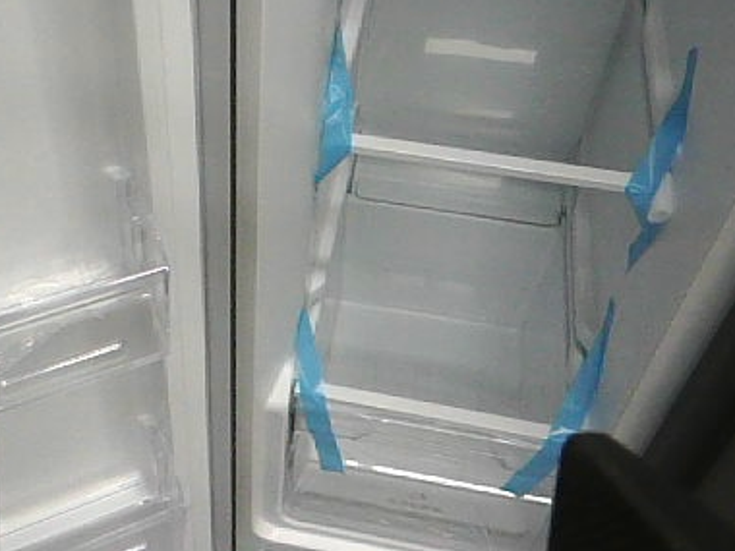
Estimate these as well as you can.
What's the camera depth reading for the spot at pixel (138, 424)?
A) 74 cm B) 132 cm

A

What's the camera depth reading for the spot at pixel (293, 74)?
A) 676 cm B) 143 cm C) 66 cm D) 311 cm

C

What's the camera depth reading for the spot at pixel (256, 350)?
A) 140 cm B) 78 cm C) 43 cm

B

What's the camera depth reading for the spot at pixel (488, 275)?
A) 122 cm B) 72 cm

A

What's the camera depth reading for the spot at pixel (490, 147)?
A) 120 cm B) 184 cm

A

